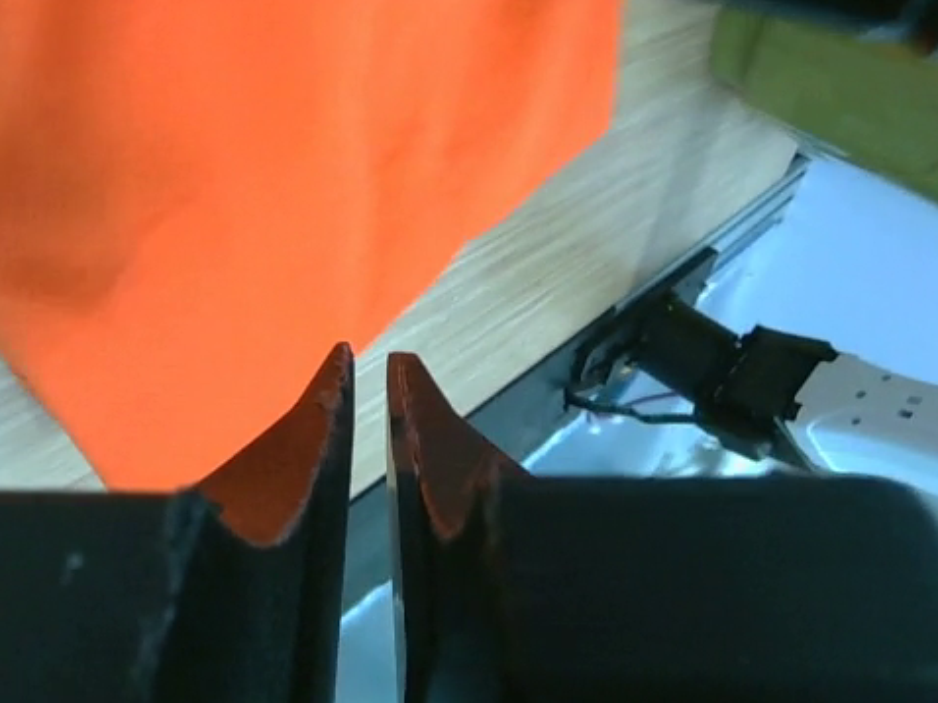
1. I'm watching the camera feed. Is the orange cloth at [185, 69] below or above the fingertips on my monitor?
Above.
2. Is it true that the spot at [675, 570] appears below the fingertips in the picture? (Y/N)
Y.
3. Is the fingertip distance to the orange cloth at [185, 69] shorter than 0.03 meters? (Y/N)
N.
